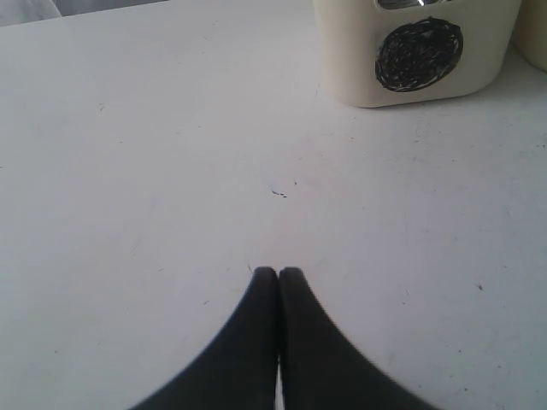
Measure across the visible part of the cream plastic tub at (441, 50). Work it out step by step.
Physical size: about 14.5 cm
Edges: (323, 53), (504, 53)
Size in pixels = 504 - 323 = 181 px
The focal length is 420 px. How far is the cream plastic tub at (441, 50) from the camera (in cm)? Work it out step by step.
Distance = focal length * physical size / size in pixels = 420 * 14.5 / 181 = 33.6 cm
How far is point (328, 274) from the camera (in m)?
0.262
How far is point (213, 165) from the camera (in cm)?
35.6
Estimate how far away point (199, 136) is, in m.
0.389
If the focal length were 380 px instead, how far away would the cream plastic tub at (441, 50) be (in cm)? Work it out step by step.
Distance = focal length * physical size / size in pixels = 380 * 14.5 / 181 = 30.4 cm
